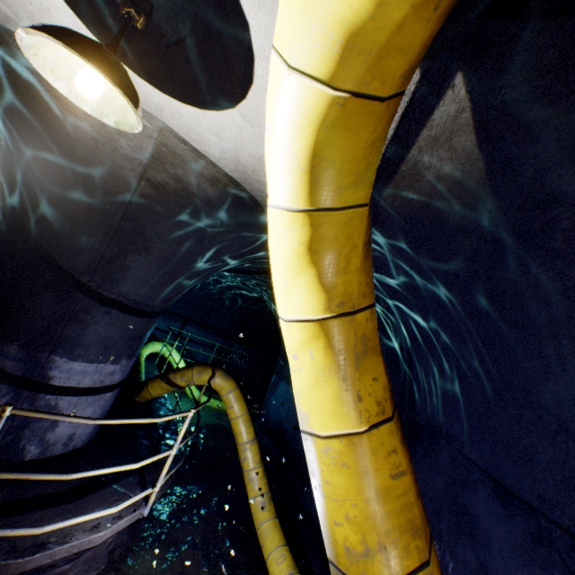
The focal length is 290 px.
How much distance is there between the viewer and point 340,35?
0.68 meters

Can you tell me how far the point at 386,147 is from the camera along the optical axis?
1.57m

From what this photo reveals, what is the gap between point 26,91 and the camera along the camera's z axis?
8.18ft

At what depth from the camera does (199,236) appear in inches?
147

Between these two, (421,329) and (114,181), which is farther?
(421,329)

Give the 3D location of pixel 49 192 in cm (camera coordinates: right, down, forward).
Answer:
(-259, -103, 313)

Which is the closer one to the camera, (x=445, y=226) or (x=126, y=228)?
(x=445, y=226)

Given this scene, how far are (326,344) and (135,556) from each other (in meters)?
4.78

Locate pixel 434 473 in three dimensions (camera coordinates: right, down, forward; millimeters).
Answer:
(1686, 2130, 3301)

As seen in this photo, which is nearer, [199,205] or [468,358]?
[468,358]

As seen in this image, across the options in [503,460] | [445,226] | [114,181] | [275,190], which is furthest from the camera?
[114,181]

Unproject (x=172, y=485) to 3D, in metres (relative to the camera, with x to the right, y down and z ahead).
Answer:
(-2.23, 3.82, 5.55)

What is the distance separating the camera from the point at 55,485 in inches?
131

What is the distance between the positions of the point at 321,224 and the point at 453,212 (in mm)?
1187

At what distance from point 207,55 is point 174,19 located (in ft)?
0.61

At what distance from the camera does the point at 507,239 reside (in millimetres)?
1550

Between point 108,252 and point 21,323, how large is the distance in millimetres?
1282

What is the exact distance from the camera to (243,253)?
4.49 meters

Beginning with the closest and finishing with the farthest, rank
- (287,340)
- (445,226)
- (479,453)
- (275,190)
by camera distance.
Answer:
1. (275,190)
2. (287,340)
3. (445,226)
4. (479,453)

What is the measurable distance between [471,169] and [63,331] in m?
4.36

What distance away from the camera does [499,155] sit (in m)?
1.30

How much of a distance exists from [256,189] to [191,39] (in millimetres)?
1334

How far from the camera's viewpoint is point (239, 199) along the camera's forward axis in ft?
10.4
